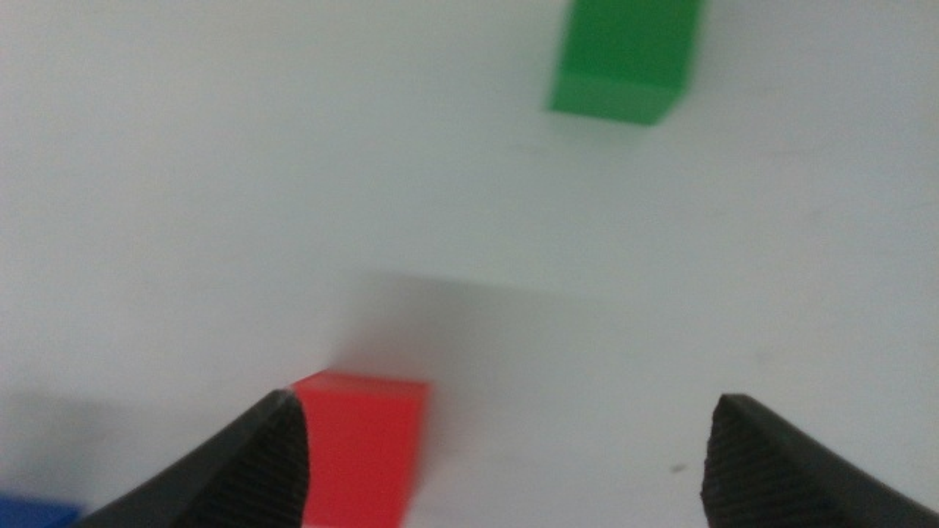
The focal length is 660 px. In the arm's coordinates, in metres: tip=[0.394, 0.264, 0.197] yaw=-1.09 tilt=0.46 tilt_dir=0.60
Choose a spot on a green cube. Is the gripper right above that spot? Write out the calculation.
Green cube: at (621, 81)
Spot straight below the gripper: (508, 373)
Offset right in the picture ~ 0.043 m
Offset up in the picture ~ 0.112 m
Picture right, in the arm's axes = (cos(yaw), sin(yaw)) = (cos(-1.09), sin(-1.09)) = (0.462, -0.887)
Picture up, in the arm's axes = (-sin(yaw), cos(yaw)) = (0.887, 0.462)
Move = offset right * picture right + offset up * picture up = 0.043 * (0.462, -0.887) + 0.112 * (0.887, 0.462) = (0.119, 0.014) m
Goal = tip + move = (0.394, 0.264) + (0.119, 0.014) = (0.513, 0.278) m
Distance to move = sqrt(0.119**2 + 0.014**2) = 0.120 m
Lined up (within 0.02 m)? 0.120 >= 0.02, so no
